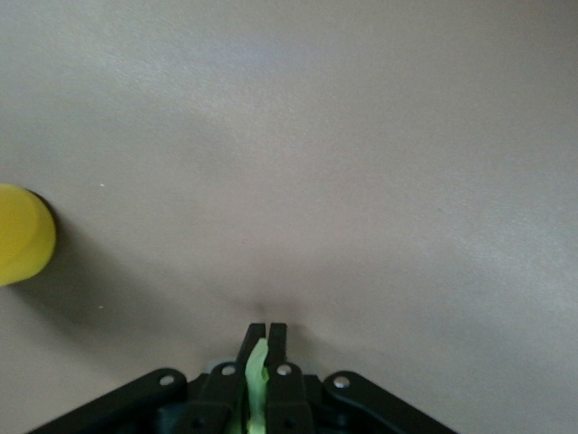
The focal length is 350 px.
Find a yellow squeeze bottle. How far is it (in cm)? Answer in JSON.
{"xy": [23, 232], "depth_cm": 14.9}
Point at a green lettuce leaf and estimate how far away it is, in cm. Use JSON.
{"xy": [258, 363], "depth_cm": 13.0}
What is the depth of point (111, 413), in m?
0.096
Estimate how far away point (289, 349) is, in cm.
16.9
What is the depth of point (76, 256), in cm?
17.0
